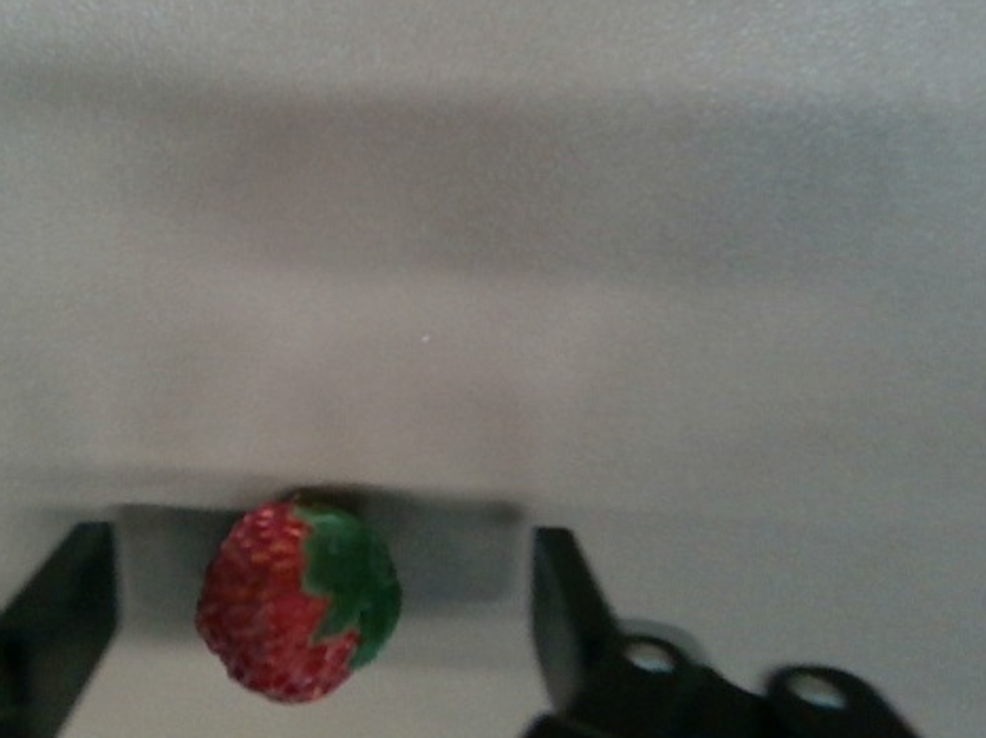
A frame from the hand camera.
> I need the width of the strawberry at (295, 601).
33 millimeters.
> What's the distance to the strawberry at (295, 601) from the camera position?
134 millimeters.
